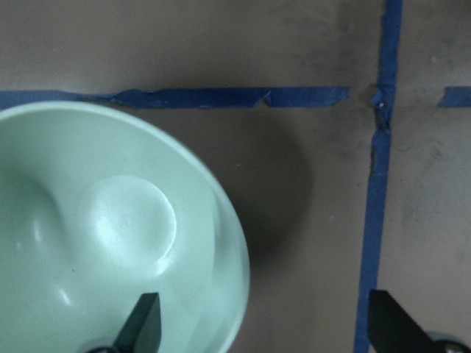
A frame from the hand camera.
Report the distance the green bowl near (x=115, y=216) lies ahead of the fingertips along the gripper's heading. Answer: 2.5 cm or so.
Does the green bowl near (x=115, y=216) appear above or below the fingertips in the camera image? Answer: The green bowl near (x=115, y=216) appears above the fingertips in the camera image.
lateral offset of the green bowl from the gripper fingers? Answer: It comes to 7.6 cm to the left.
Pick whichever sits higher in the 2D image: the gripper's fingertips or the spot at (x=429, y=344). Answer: In the 2D image, the gripper's fingertips appear higher than the spot at (x=429, y=344).
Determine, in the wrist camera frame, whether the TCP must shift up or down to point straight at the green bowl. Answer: It's up.
